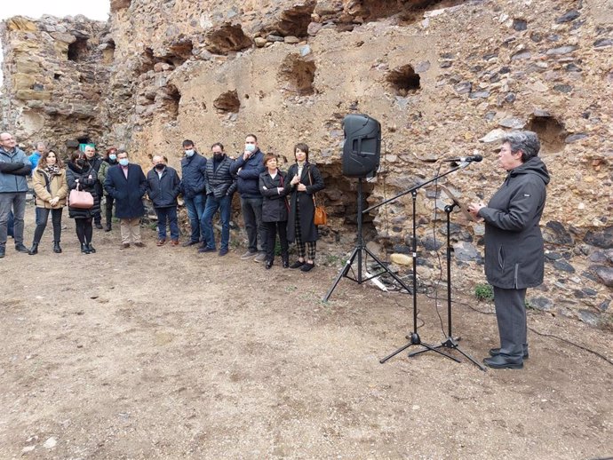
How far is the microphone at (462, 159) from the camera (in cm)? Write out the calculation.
Edge pixels: (444, 159), (482, 158)
True span parallel to the image plane ~ 27.4 cm
Apparent span = sqrt((482 - 444)**2 + (159 - 158)**2) = 38 px
Focal length ~ 420 px
Distance = focal length * true span / apparent span = 420 * 27.4 / 38 = 302.8 cm
